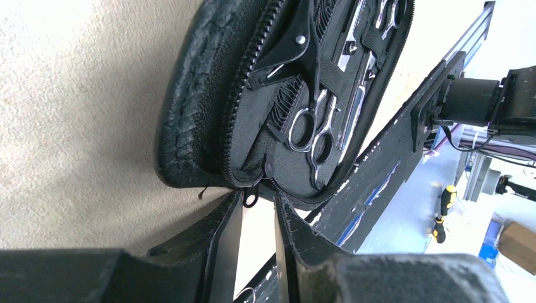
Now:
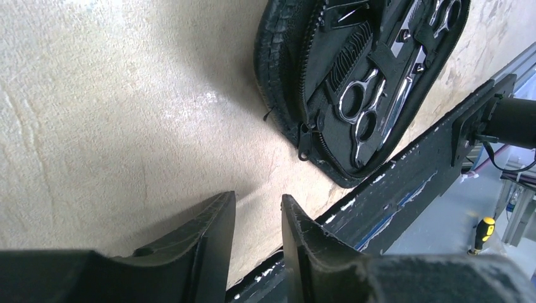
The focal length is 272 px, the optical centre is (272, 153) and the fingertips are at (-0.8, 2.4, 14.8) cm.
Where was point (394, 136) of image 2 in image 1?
[353, 147]
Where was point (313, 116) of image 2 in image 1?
[259, 163]
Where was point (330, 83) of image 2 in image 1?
[273, 124]
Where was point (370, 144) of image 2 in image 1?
[330, 163]
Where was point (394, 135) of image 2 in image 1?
[353, 146]
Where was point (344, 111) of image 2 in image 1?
[295, 141]
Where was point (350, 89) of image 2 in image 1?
[300, 117]
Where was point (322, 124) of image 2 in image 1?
[271, 167]
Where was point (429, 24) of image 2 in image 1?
[376, 27]
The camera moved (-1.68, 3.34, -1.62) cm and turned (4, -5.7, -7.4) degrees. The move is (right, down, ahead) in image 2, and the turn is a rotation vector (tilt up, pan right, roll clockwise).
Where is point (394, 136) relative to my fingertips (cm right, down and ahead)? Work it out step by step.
Same point in image 1: (353, 147)
Lens distortion: small
Corrected for the turn = (353, 147) rotated by (-4, 5.7, 7.4) degrees = (382, 179)
Parallax in y = 179 − 136 = 43 px
Pixels from centre = 179 − 153 = 26 px
Depth = (focal length × move down − pixels from centre × move ahead) ÷ parallax = (272 × 3.34 − 26 × (-1.62)) ÷ 43 = (908.48 − (-42.12)) ÷ 43 = 950.6 ÷ 43 = 22.1 cm
Right of the camera = (x − centre x) × depth ÷ focal length = (394 − 272) × 22.1 ÷ 272 = 9.9 cm
Down from the camera = (y − centre y) × depth ÷ focal length = (136 − 153) × 22.1 ÷ 272 = -1.4 cm
From the fingertips = (right, down, depth) − fingertips = (9.9, -1.4, 22.1) − (-0.8, 2.4, 14.8) = (10.7, -3.8, 7.3) cm
Would closing now pinch that exact spot? no
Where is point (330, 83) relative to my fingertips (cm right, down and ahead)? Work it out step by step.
Same point in image 1: (273, 124)
Lens distortion: small
Corrected for the turn = (273, 124) rotated by (-4, 5.7, 7.4) degrees = (303, 145)
Parallax in y = 145 − 83 = 62 px
Pixels from centre = 145 − 153 = -8 px
Depth = (focal length × move down − pixels from centre × move ahead) ÷ parallax = (272 × 3.34 − (-8) × (-1.62)) ÷ 62 = (908.48 − 12.96) ÷ 62 = 895.52 ÷ 62 = 14.4 cm
Right of the camera = (x − centre x) × depth ÷ focal length = (330 − 272) × 14.4 ÷ 272 = 3.1 cm
Down from the camera = (y − centre y) × depth ÷ focal length = (83 − 153) × 14.4 ÷ 272 = -3.7 cm
From the fingertips = (right, down, depth) − fingertips = (3.1, -3.7, 14.4) − (-0.8, 2.4, 14.8) = (3.9, -6.1, -0.4) cm
Would closing now pinch that exact spot? no
